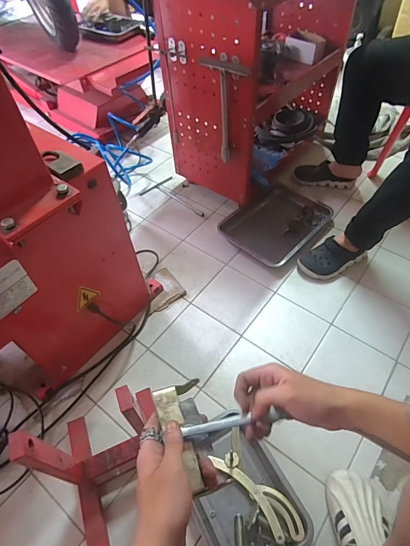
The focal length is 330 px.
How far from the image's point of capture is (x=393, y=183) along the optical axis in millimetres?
971

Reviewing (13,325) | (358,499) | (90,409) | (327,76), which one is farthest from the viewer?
(327,76)

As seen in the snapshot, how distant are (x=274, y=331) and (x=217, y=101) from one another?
773 mm

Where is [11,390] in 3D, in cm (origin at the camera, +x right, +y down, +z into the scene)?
(-56.2, 34.2, 98.0)

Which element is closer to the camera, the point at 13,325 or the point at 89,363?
the point at 13,325

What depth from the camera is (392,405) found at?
1.146 feet

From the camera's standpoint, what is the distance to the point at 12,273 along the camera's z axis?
656 mm

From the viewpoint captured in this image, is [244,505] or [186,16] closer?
[244,505]

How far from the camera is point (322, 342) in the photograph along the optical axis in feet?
3.294

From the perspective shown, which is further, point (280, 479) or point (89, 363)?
point (89, 363)

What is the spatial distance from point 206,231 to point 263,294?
14.29 inches

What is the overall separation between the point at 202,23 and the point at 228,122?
0.272 meters

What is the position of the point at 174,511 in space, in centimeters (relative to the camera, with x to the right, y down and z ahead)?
(-2.7, 21.8, 30.1)

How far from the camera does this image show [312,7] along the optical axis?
148.7 cm

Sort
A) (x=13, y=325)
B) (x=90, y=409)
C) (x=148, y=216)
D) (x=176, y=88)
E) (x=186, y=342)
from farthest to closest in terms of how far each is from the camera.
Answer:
(x=148, y=216) → (x=176, y=88) → (x=186, y=342) → (x=90, y=409) → (x=13, y=325)

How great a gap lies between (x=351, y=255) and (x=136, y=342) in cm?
78.6

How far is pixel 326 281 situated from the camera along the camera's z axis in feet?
3.811

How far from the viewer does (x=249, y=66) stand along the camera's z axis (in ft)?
3.136

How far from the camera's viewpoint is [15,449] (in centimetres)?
49.3

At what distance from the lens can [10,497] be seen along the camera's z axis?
2.651ft

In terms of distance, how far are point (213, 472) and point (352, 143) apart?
4.467 feet

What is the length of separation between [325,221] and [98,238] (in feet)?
2.994

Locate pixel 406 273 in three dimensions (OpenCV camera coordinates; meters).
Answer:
(0.727, 0.003, 1.184)
